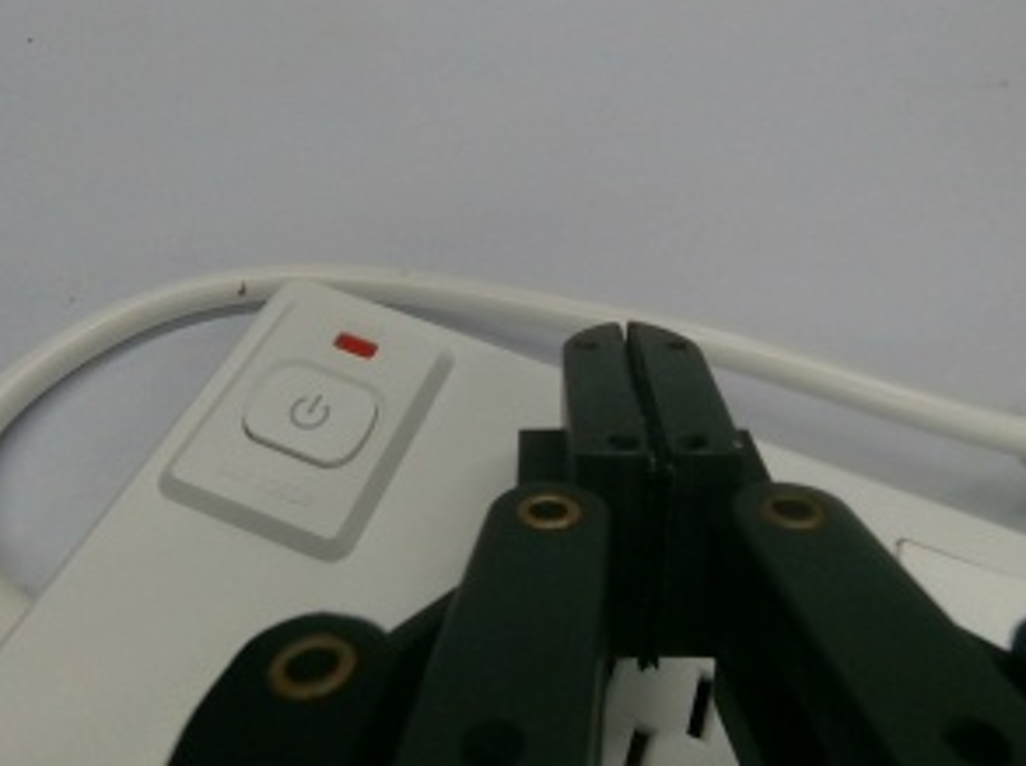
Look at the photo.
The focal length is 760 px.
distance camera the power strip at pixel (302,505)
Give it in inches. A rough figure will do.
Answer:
Depth: 4 in.
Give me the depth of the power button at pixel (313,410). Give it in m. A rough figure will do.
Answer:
It's roughly 0.11 m from the lens.
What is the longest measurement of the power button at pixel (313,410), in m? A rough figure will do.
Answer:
Looks like 0.02 m.
